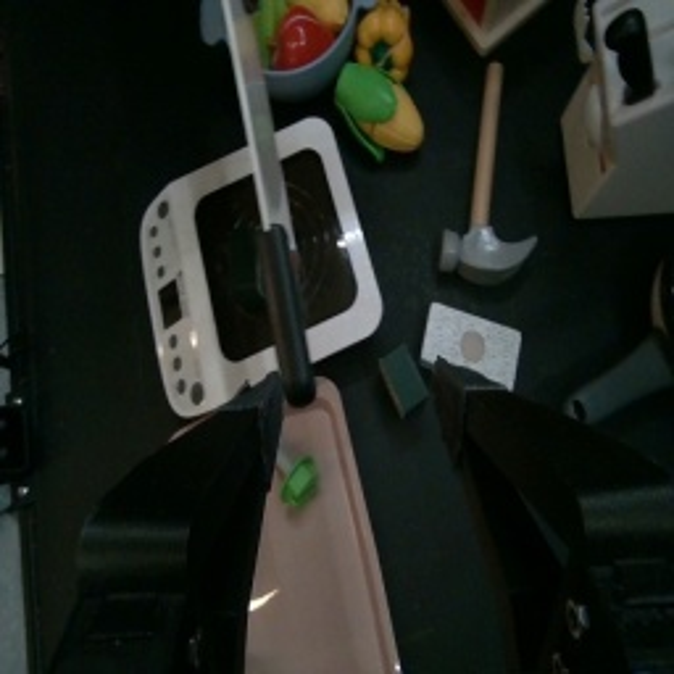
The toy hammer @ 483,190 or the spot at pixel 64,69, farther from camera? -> spot at pixel 64,69
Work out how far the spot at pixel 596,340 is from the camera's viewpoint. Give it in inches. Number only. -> 13.2
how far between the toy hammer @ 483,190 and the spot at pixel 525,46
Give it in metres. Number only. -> 0.138
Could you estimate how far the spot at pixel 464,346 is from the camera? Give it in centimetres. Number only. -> 32.5
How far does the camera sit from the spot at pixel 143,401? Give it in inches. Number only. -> 14.1
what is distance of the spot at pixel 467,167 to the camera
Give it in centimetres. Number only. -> 37.3
